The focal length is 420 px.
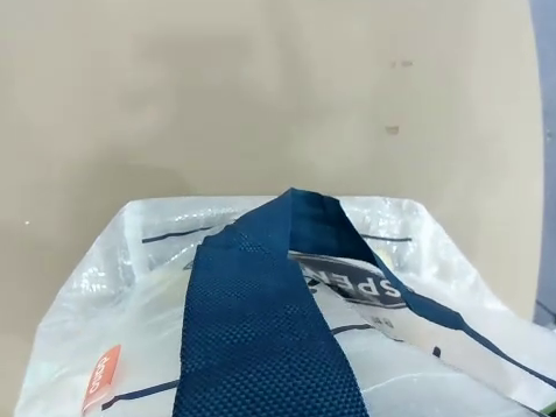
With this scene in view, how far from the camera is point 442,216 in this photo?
0.384 metres

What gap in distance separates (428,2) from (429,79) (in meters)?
0.076

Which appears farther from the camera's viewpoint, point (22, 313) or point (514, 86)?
point (514, 86)

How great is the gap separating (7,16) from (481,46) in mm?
426

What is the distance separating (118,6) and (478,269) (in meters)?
0.416

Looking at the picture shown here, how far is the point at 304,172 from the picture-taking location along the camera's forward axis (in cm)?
34.0

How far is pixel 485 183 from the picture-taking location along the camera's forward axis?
0.393m

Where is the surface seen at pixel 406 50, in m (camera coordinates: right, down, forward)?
(0.115, -0.143, 0.348)

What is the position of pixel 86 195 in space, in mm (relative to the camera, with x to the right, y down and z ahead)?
(-144, -12, 295)

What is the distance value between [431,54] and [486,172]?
131 mm

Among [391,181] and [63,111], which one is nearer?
[63,111]

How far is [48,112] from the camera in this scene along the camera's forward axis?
277 mm

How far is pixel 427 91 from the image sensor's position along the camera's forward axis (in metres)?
0.360

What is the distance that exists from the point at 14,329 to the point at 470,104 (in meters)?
0.461

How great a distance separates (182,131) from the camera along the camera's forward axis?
308 mm

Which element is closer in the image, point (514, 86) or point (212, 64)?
point (212, 64)

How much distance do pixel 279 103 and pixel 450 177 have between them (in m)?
0.180

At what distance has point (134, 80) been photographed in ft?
0.959

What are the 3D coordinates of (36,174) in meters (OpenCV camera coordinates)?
(-0.181, -0.029, 0.281)

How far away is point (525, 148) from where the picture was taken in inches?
15.84

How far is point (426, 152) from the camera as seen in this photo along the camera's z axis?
0.368m
